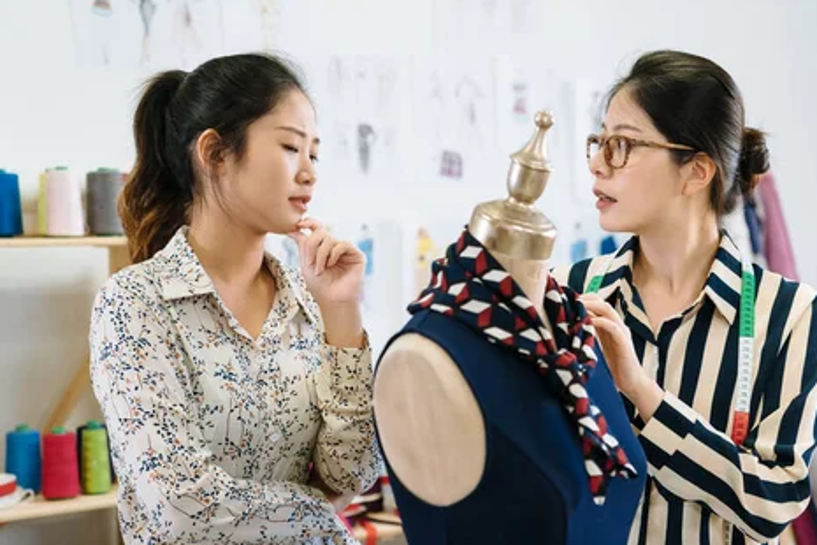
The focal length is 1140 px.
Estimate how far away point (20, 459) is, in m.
2.658
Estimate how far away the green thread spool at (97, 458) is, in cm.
268.6
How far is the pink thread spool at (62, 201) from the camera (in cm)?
265.6
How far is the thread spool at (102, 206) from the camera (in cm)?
271.7
